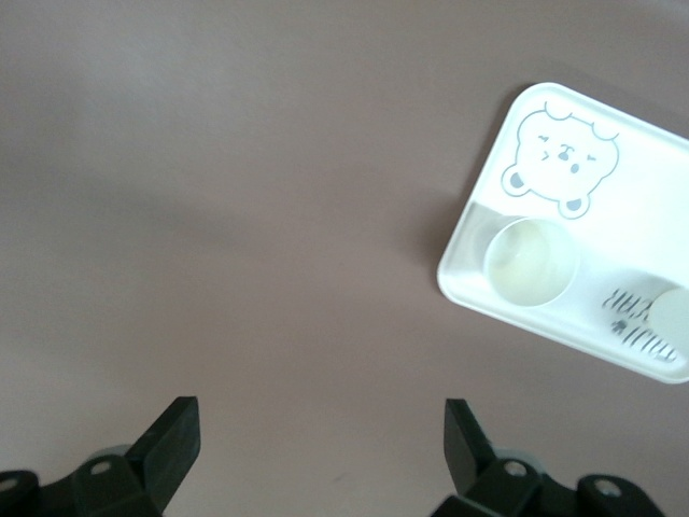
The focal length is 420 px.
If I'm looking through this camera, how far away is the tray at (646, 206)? About 15.9 inches from the camera.
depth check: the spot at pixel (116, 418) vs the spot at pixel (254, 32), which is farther The spot at pixel (116, 418) is deeper.
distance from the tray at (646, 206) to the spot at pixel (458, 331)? Roughly 8.7 inches in a straight line.
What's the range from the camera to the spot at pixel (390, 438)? Roughly 18.6 inches from the viewpoint.
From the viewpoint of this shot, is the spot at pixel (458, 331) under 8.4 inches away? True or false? false
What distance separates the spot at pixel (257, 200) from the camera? Depth: 16.1 inches.
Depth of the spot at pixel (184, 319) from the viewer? About 17.3 inches from the camera.
